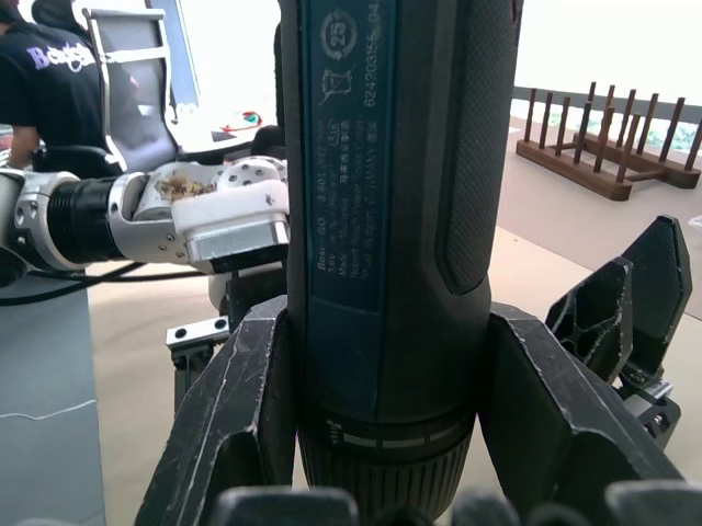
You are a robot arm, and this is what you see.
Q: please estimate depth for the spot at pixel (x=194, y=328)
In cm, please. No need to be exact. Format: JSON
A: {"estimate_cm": 20}
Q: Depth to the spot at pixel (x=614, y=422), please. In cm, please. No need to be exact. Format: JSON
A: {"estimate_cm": 6}
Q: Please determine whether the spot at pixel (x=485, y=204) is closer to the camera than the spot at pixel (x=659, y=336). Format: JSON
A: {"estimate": true}
